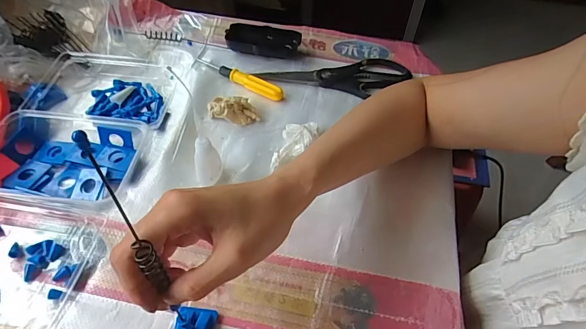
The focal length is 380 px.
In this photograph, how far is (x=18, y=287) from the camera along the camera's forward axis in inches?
14.36

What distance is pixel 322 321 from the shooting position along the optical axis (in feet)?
1.11

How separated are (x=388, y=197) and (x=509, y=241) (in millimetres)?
122

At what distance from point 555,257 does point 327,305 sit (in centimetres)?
18.5

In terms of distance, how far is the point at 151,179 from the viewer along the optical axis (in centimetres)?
42.9

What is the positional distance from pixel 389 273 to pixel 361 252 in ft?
0.11

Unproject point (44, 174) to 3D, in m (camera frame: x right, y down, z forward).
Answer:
(-0.275, 0.011, 0.423)

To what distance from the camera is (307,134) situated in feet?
1.46

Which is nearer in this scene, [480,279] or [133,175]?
[480,279]

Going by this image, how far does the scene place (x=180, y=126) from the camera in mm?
479

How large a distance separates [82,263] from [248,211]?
21.6cm

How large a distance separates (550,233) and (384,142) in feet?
0.51

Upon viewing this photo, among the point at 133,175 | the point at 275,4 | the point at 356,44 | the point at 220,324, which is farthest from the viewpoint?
the point at 275,4

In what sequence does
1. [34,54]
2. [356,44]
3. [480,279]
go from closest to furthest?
[480,279] < [34,54] < [356,44]

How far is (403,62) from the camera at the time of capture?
1.921 ft

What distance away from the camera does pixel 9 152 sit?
429mm

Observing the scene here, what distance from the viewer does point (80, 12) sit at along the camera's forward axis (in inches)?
22.80

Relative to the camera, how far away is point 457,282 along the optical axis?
0.36 meters

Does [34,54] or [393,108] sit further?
[34,54]

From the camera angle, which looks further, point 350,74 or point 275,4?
point 275,4

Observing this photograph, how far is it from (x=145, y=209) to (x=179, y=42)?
30.2cm

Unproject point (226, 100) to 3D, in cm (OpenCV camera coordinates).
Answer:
(-8.3, -7.9, 47.5)

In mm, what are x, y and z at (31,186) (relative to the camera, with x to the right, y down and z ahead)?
(-281, 23, 411)
